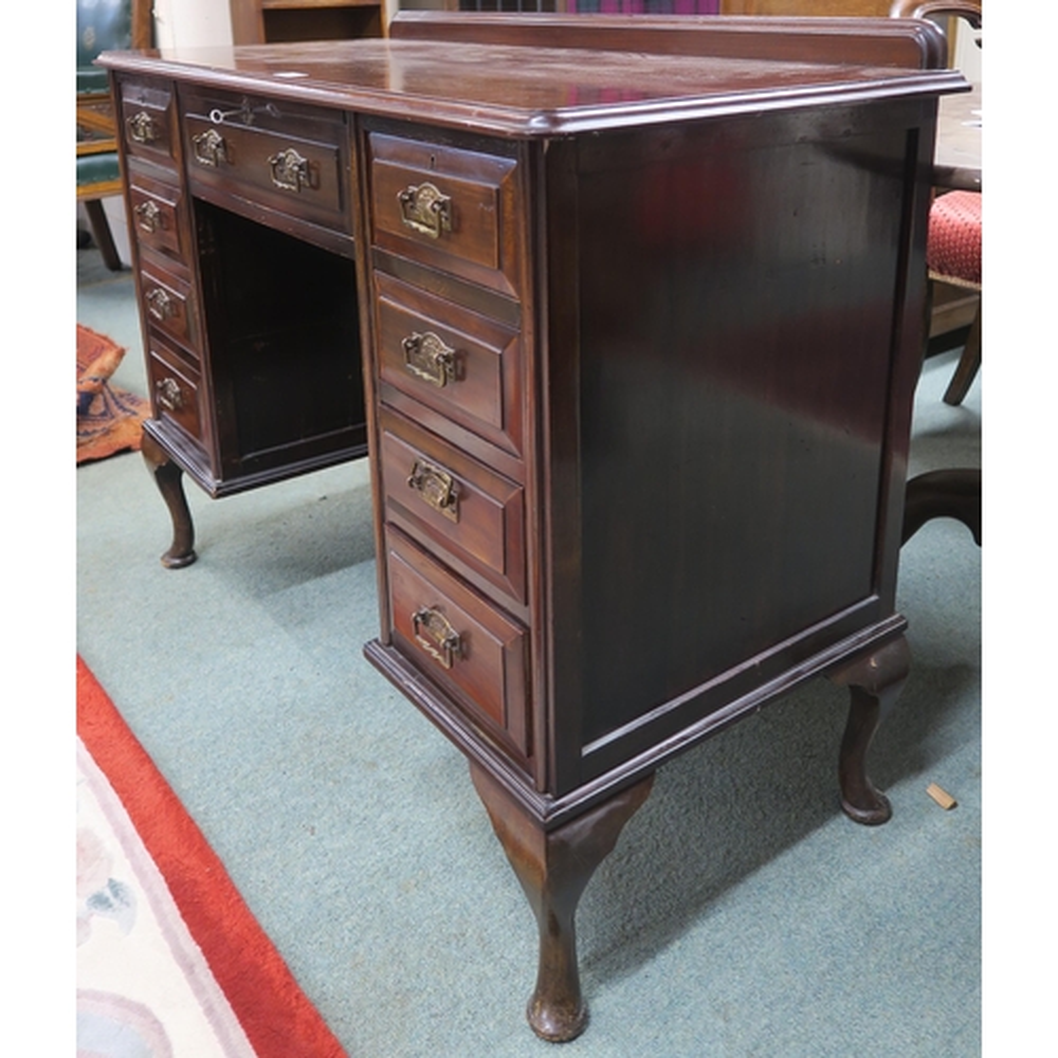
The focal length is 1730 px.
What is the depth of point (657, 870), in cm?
184.5
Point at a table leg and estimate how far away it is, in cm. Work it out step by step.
Location: (557, 889)
Endpoints: (557, 830), (557, 1042)
Size in pixels = 1042 − 830 = 212 px
Real size ≈ 19.5 cm
Depth = focal length × real size / size in pixels = 1730 × 19.5 / 212 = 159.1 cm
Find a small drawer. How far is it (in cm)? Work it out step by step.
Location: (460, 640)
Endpoints: (386, 534), (530, 752)
Size in pixels = √((530 − 386)² + (752 − 534)²) = 261 px
Real size ≈ 24.9 cm
Depth = focal length × real size / size in pixels = 1730 × 24.9 / 261 = 165.0 cm
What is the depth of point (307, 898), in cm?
182.1
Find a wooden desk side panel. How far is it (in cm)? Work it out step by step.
Location: (728, 417)
Endpoints: (652, 748), (786, 119)
Size in pixels = √((786 − 652)² + (748 − 119)²) = 643 px
Real size ≈ 58.2 cm
Depth = focal length × real size / size in pixels = 1730 × 58.2 / 643 = 156.6 cm
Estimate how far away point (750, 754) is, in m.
2.033
